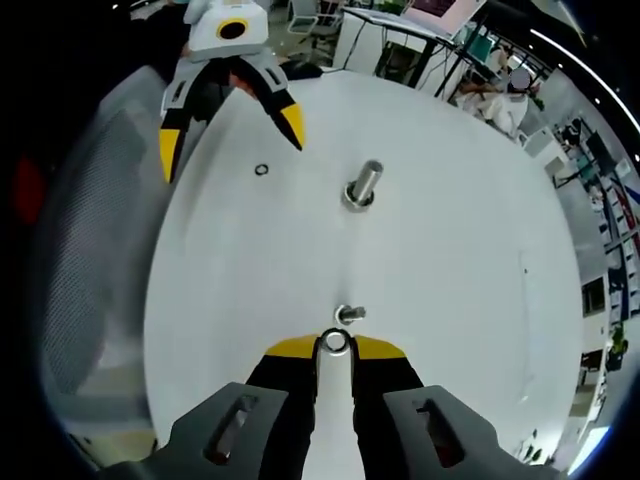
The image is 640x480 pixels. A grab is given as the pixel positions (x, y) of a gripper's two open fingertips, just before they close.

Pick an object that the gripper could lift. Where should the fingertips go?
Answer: [[347, 176], [381, 194]]

